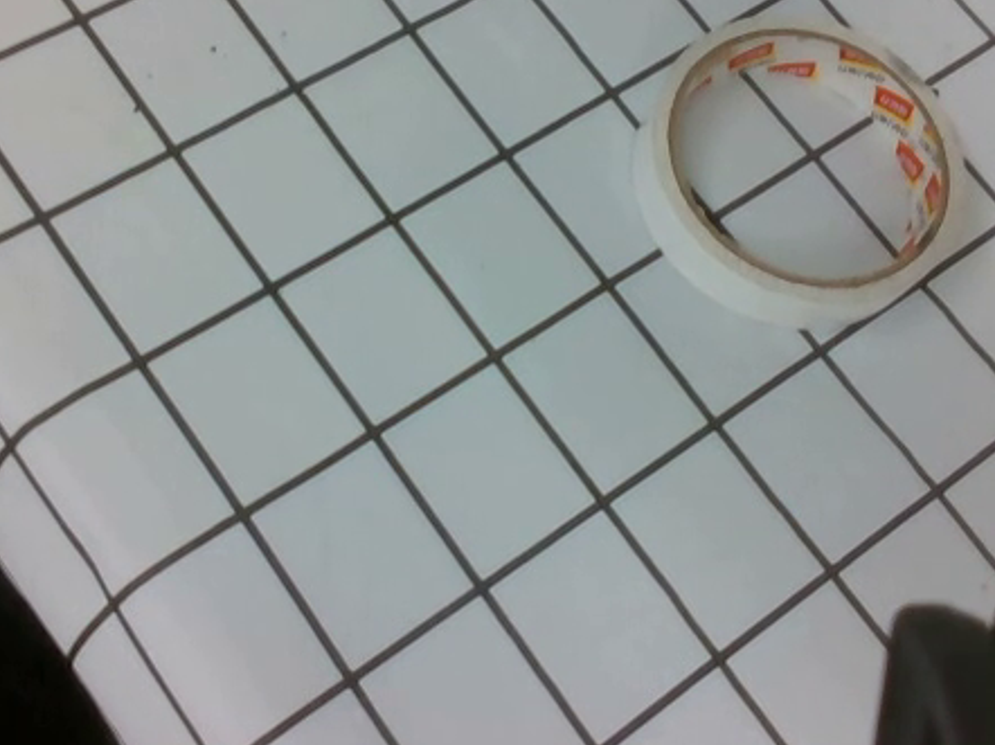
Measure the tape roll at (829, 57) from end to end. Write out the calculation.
Physical size ≈ 8.8 cm
Edges: (678, 63), (917, 282)
Size in the image = √((917 - 678)² + (282 - 63)²) = 324 px
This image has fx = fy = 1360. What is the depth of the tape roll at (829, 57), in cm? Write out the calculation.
Distance from the camera = focal length · physical size / size in the image = 1360 · 8.8 / 324 = 36.9 cm
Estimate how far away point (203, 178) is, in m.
0.366
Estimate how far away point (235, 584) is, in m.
0.329
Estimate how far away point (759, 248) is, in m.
0.384
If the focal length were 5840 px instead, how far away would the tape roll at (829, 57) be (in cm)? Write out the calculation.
Distance from the camera = focal length · physical size / size in the image = 5840 · 8.8 / 324 = 158.6 cm
